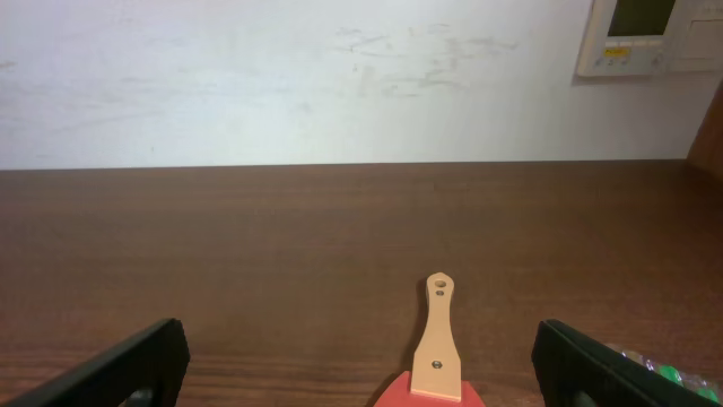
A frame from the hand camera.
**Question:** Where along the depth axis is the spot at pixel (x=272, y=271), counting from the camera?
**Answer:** ~15.3 inches

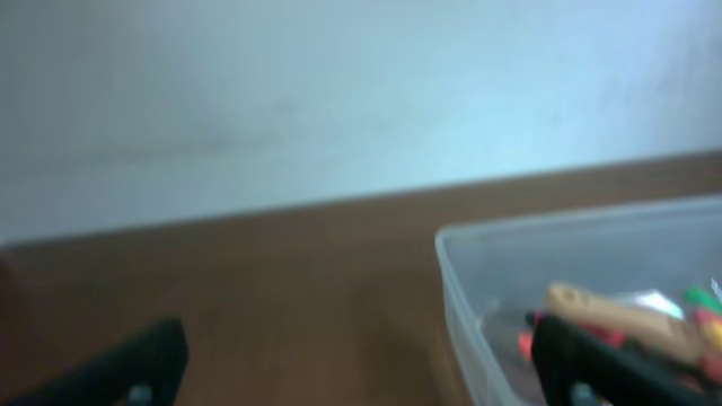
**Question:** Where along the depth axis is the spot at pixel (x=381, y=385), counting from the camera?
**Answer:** ~12.3 inches

